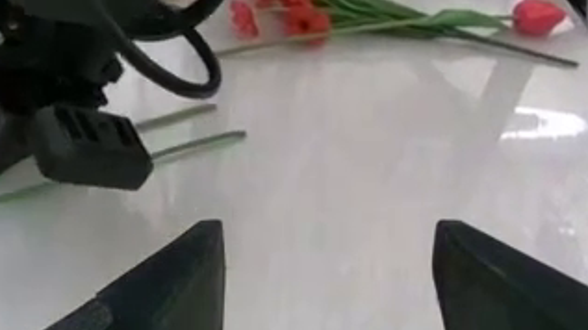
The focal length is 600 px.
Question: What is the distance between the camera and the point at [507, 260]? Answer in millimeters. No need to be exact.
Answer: Relative to the camera, the point at [507, 260] sits at a depth of 87 millimeters.

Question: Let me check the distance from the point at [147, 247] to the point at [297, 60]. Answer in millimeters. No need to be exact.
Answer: distance from the point at [147, 247] to the point at [297, 60] is roughly 212 millimeters

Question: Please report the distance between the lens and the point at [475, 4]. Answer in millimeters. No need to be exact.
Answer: Relative to the camera, the point at [475, 4] sits at a depth of 591 millimeters.

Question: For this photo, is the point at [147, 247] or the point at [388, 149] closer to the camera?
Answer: Out of the point at [147, 247] and the point at [388, 149], closest to the camera is the point at [147, 247].

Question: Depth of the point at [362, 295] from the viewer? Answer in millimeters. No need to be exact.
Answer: From where the picture was taken, the point at [362, 295] is about 333 millimeters away.

